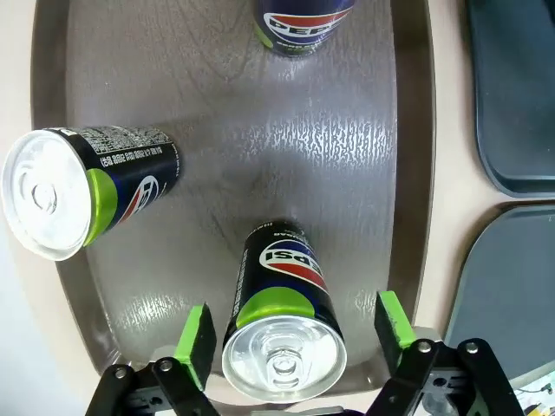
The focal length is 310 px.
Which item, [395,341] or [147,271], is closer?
[395,341]

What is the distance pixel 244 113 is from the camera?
205 millimetres

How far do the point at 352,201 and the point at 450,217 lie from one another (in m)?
0.088

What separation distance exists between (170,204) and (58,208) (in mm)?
122

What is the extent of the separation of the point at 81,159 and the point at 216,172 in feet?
0.401

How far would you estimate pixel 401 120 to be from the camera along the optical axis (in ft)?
0.672

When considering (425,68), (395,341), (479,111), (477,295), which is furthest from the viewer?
(477,295)

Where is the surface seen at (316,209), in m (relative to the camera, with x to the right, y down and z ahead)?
(0.028, -0.002, 0.225)

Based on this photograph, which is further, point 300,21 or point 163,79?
point 163,79

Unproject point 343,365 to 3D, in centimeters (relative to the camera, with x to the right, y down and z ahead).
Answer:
(2.8, 6.5, 12.1)

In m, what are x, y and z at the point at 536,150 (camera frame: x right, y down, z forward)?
(0.236, -0.057, 0.213)

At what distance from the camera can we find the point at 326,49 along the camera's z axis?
0.632 ft

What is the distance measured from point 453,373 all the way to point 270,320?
0.227 feet

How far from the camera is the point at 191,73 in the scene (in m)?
0.195

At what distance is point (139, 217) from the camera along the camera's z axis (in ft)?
0.739

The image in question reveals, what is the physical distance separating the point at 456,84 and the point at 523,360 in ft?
1.191

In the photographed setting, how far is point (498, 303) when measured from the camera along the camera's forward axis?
0.258m

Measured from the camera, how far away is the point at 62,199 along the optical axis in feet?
0.327

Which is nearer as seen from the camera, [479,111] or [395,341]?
[395,341]

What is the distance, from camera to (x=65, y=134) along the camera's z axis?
97 millimetres

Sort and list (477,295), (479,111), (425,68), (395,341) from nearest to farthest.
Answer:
1. (395,341)
2. (425,68)
3. (479,111)
4. (477,295)

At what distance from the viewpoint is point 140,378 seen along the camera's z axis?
0.311 ft

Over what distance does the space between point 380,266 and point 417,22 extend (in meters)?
0.188
